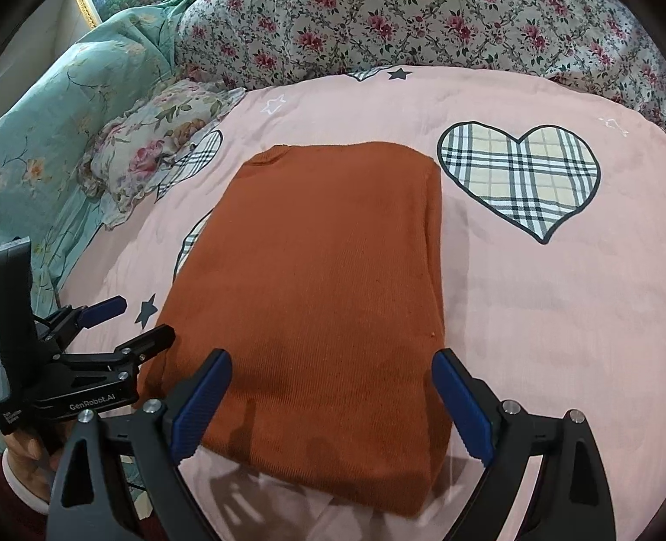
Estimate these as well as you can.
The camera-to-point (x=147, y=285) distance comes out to 12 inches.
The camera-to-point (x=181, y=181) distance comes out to 19 inches.
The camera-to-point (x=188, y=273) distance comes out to 9 inches.
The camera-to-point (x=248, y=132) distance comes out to 19 inches.
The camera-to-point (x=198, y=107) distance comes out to 22 inches.
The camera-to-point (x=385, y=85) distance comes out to 16 inches.
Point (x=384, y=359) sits 6 inches from the camera.
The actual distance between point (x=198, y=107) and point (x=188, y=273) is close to 23 inches.
